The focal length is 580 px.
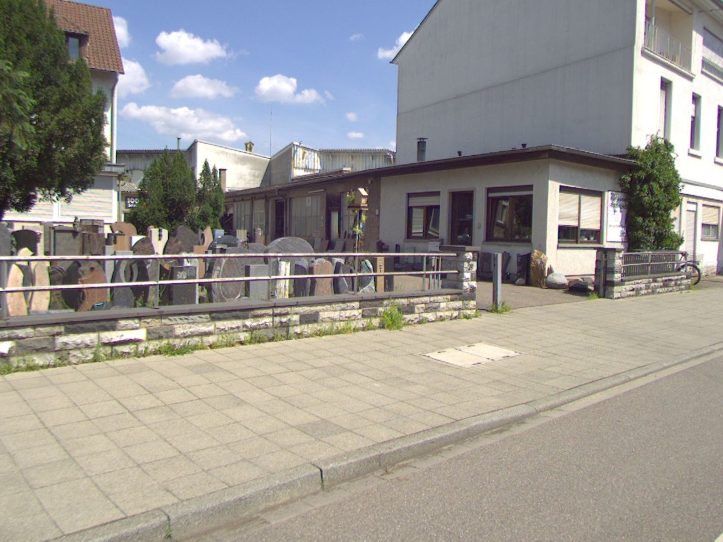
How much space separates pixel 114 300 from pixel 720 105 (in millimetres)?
25211

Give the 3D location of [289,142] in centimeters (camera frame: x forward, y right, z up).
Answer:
(4120, -521, 896)

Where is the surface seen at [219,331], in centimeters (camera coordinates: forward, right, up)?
(652, -163, -66)

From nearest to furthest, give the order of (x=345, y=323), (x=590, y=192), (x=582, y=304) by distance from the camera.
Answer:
(x=345, y=323)
(x=582, y=304)
(x=590, y=192)

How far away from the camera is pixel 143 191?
18.0m

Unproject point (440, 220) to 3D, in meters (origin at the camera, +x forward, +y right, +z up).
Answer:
(18.47, 2.46, 1.53)

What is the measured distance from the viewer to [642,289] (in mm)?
14737

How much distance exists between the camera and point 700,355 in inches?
322

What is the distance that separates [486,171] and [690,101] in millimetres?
9942

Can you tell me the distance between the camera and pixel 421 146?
24290 millimetres

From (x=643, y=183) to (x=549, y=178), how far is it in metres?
4.83

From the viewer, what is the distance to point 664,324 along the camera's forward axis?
10.4 metres

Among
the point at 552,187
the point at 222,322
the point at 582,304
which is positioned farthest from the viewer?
the point at 552,187

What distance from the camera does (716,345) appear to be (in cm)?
885

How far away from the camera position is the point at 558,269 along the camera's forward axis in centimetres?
1581

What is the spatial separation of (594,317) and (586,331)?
4.53 feet

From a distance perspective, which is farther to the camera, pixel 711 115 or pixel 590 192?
pixel 711 115

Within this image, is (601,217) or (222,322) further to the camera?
(601,217)

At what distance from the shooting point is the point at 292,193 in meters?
27.7

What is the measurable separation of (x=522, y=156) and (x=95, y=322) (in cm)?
1243

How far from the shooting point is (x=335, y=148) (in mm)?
41910

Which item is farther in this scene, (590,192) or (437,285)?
(590,192)

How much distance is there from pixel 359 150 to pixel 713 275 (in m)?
24.7
